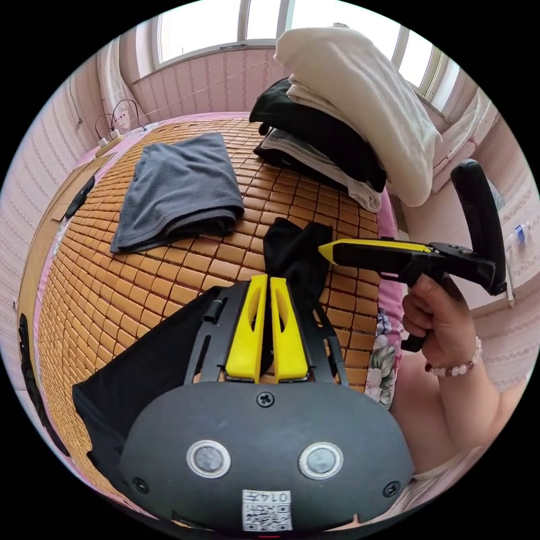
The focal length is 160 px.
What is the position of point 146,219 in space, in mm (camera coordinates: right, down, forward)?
(-255, -115, 252)

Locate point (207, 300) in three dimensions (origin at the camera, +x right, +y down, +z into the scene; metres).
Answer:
(-0.097, 0.037, 0.226)

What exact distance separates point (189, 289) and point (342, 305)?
24.9 centimetres

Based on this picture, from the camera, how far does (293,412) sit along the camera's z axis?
42mm

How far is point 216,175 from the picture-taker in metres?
0.281

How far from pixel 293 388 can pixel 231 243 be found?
0.808 ft

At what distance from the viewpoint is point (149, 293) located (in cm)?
22.9

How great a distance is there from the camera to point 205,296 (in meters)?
0.228

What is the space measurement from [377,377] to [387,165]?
0.382 m

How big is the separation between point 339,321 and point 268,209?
236 millimetres

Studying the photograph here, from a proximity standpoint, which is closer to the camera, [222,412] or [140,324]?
[222,412]

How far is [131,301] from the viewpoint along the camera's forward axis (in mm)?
222

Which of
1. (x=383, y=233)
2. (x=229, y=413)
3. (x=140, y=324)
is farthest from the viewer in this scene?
(x=383, y=233)

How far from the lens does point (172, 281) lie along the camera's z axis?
0.238m

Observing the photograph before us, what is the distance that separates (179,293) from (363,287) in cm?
31.4

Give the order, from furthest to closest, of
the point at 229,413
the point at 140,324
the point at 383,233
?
the point at 383,233, the point at 140,324, the point at 229,413

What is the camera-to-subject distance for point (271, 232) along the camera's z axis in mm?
265

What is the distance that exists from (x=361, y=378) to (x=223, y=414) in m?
0.268

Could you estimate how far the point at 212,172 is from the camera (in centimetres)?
28.1

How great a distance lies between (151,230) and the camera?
24.9 centimetres

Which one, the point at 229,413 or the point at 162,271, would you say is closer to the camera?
the point at 229,413

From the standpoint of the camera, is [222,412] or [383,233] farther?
[383,233]

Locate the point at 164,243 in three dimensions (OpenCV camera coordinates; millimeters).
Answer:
(-202, -61, 256)
